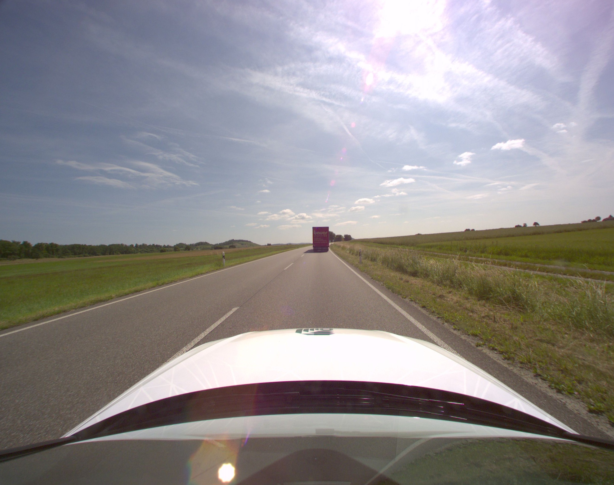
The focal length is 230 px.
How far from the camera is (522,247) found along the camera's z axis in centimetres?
1441

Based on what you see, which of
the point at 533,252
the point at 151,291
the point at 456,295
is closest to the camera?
the point at 456,295

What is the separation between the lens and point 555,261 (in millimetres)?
11290

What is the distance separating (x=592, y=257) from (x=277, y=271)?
48.6 ft

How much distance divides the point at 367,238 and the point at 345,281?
69694mm

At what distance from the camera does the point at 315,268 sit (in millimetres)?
13409

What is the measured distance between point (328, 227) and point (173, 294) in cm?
2877

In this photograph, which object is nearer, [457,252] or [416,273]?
[416,273]

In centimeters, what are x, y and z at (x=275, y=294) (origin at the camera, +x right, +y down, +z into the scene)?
(-104, 155, 672)

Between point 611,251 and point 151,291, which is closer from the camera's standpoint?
point 151,291

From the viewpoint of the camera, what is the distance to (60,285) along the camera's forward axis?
1636 cm

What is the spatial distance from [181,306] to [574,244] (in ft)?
63.1

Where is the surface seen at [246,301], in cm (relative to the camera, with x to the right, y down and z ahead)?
(-168, 156, 600)

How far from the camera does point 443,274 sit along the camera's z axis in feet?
25.9

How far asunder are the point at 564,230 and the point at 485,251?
2602 cm

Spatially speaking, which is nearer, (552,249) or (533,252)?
(552,249)

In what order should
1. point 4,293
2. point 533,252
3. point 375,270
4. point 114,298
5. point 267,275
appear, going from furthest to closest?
point 4,293 > point 533,252 > point 375,270 > point 267,275 > point 114,298

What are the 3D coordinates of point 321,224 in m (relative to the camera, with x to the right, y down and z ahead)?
(1.59, -2.54, 35.10)

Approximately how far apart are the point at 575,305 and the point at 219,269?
14501 millimetres

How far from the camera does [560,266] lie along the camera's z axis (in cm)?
952

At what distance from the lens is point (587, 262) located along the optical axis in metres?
10.3

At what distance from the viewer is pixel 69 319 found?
16.6ft

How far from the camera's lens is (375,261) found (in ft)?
55.2
